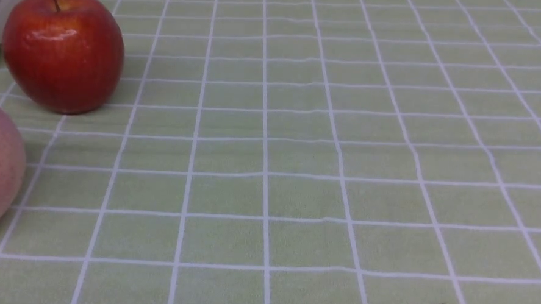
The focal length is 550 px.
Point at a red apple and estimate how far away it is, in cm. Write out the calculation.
Location: (63, 44)
Edge pixels: (3, 54), (124, 54)
Size in the image = 124 - 3 = 121 px
Real size: about 7.9 cm
Distance = focal length * real size / size in the image = 550 * 7.9 / 121 = 35.9 cm
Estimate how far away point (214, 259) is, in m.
0.29
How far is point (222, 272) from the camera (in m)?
0.29
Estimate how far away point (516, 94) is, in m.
0.42
